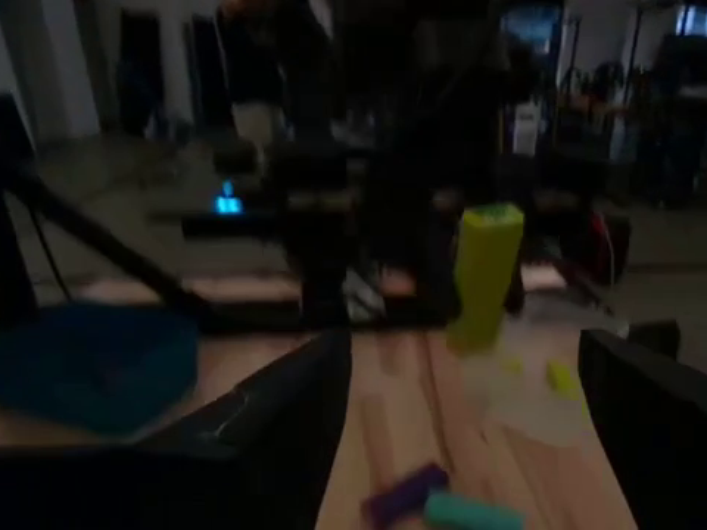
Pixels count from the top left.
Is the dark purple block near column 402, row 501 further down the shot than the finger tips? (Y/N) Y
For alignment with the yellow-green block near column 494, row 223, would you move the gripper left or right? right
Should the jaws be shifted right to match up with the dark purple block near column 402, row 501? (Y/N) N
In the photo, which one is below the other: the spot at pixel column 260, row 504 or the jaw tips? the spot at pixel column 260, row 504
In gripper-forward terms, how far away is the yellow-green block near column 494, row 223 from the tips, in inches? 4.9 inches
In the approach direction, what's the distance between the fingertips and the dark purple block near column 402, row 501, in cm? 19.5 centimetres
